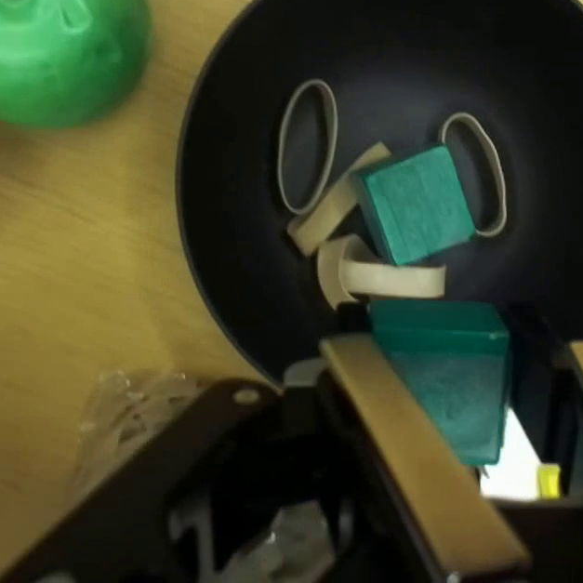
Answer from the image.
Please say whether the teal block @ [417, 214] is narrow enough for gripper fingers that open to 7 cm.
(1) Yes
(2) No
1
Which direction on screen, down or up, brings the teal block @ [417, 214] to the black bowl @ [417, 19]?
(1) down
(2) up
2
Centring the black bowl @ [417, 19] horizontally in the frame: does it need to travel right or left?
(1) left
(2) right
1
